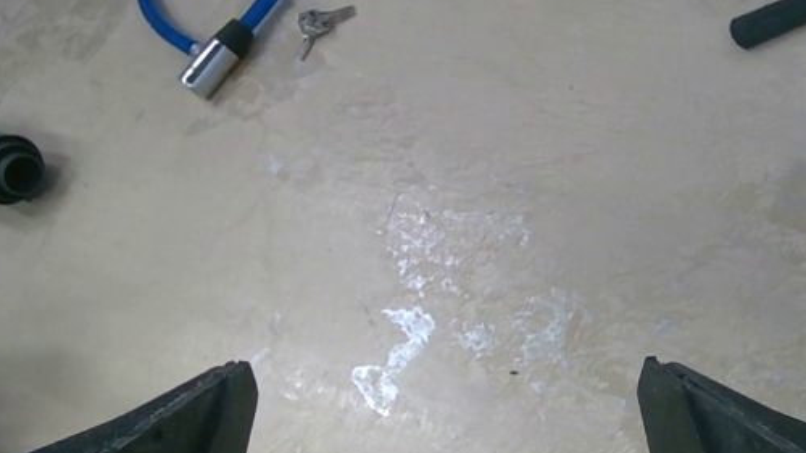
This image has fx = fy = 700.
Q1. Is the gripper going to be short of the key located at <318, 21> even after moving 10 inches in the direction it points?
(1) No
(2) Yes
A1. (2) Yes

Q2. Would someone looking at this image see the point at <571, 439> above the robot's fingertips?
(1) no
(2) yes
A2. (1) no

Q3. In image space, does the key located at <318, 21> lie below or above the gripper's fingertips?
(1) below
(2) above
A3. (2) above

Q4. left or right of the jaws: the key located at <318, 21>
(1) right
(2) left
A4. (2) left

